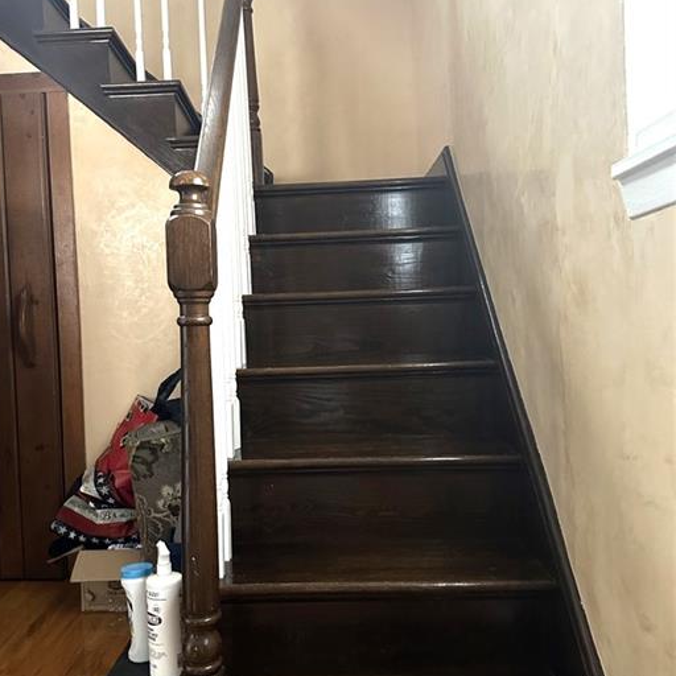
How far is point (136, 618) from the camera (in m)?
1.858
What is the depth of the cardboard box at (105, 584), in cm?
285.0
